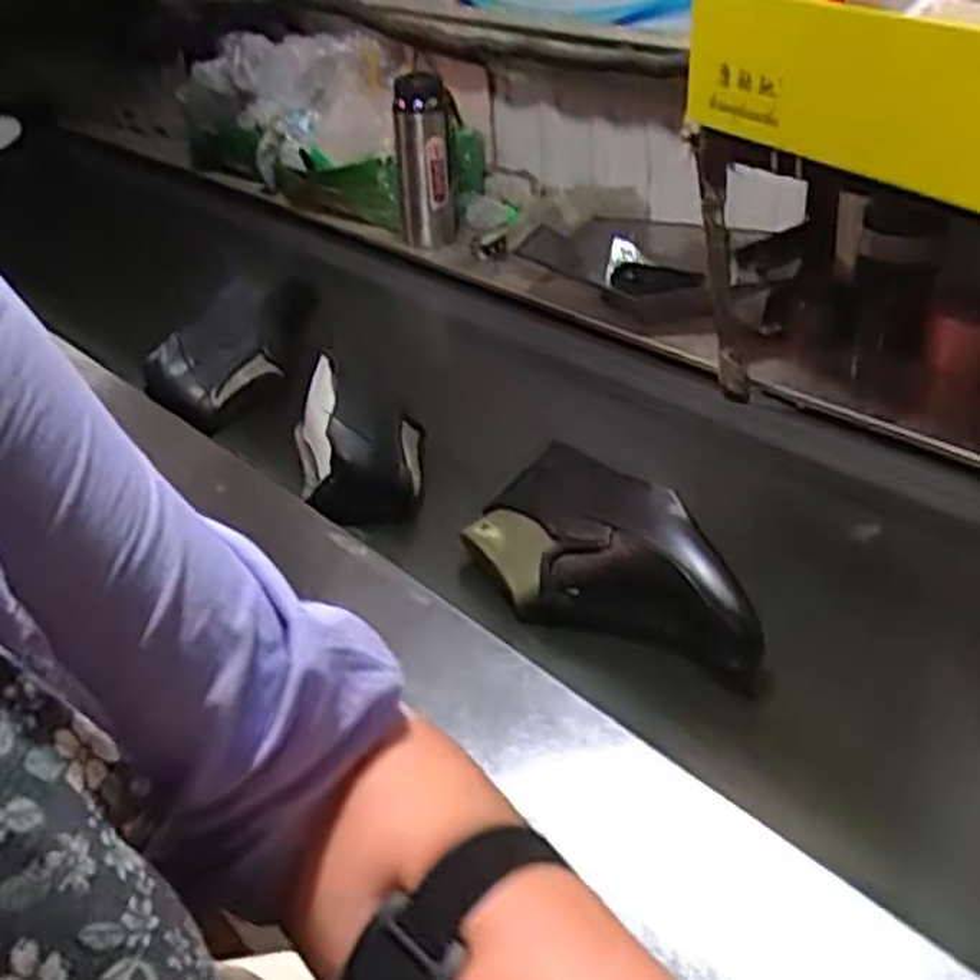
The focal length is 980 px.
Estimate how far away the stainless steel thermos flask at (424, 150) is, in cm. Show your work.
Opposite edges: (417, 71), (429, 250)
Real size ≈ 24.0 cm
Size in the image = √((429 − 417)² + (250 − 71)²) = 179 px
Depth = focal length × real size ÷ size in the image = 980 × 24.0 ÷ 179 = 131.4 cm
